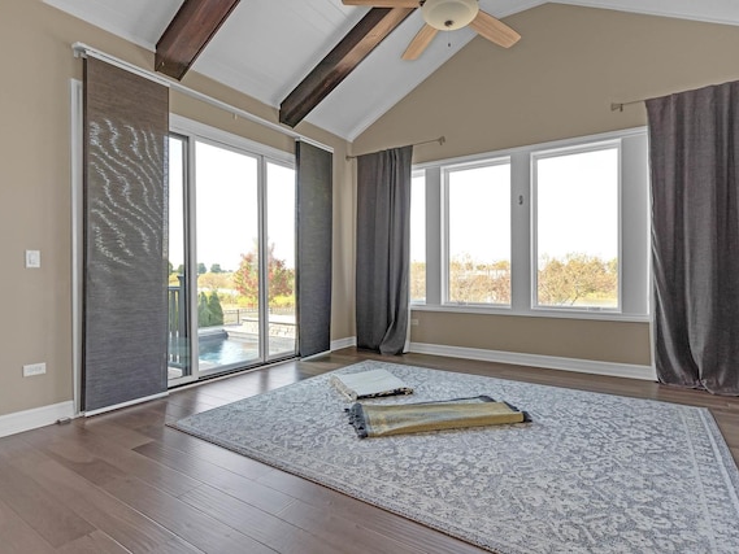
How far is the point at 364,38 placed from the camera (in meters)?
4.08

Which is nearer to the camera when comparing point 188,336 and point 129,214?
point 129,214

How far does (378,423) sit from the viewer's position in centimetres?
274

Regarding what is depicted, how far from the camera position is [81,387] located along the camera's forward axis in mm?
3116

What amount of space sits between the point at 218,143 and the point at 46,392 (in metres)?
2.52

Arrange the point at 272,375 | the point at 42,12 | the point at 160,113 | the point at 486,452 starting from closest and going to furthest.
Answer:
the point at 486,452
the point at 42,12
the point at 160,113
the point at 272,375

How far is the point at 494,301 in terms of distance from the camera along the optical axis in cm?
483

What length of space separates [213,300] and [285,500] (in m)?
2.57

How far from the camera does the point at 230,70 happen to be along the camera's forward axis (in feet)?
13.5

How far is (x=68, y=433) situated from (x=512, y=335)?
4.00m

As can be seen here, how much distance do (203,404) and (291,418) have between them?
85cm

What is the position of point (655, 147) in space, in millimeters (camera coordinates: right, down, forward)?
(2588, -1174, 3726)

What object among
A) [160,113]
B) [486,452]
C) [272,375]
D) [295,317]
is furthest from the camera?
[295,317]

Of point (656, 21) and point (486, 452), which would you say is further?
point (656, 21)

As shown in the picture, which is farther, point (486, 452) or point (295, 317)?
point (295, 317)

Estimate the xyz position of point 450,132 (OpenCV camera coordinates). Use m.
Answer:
(0.97, -1.73, 5.05)

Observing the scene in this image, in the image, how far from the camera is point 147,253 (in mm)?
3432

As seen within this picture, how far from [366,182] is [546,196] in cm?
227

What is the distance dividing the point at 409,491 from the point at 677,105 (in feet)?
12.9

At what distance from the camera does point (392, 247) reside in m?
5.31

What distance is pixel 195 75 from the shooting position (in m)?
3.93

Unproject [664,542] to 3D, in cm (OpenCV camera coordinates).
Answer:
(112, 101, 156)

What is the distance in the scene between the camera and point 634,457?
2.27 metres
